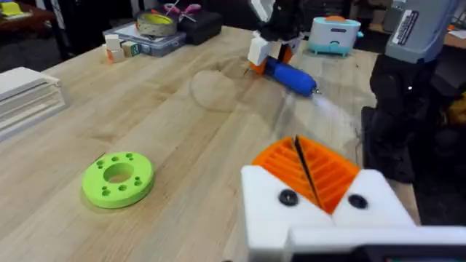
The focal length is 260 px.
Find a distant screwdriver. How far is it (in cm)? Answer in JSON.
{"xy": [291, 76], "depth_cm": 58.3}
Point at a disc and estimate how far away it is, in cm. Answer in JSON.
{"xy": [118, 177], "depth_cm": 36.5}
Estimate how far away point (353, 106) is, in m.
0.566
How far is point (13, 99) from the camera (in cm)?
43.0
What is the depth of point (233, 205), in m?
0.344
